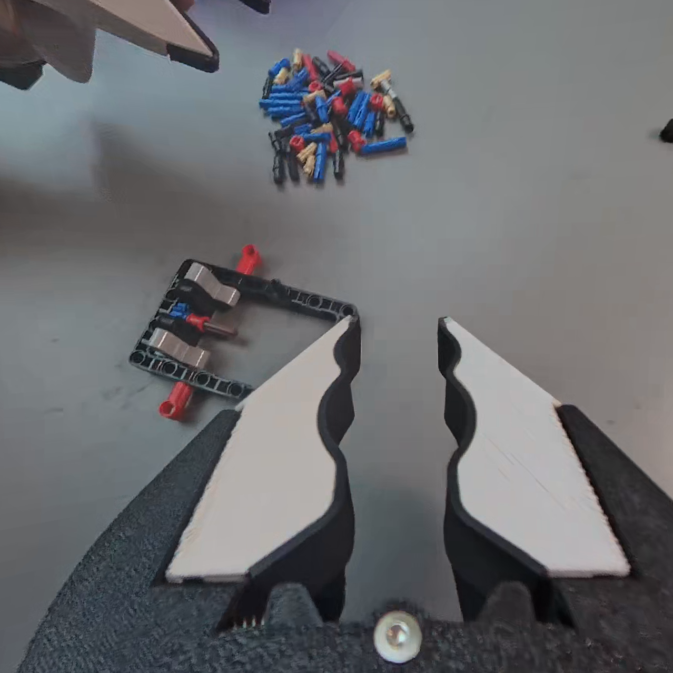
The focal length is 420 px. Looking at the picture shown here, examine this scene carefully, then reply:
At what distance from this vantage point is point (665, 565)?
0.054 meters

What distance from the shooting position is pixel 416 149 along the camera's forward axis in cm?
22.7

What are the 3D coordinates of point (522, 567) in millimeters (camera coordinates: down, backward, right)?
(35, -58, 29)

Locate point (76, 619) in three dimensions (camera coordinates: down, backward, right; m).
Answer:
(0.038, -0.061, -0.034)

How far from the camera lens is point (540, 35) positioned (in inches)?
9.49

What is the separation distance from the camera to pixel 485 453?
0.077 metres

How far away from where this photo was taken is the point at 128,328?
222 millimetres

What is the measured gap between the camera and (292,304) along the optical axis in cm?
20.0

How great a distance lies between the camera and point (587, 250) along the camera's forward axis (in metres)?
0.180

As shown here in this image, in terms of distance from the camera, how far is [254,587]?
2.49 inches

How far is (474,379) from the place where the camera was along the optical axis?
0.099 m

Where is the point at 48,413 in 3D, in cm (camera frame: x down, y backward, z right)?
(3.6, -21.3, -12.5)
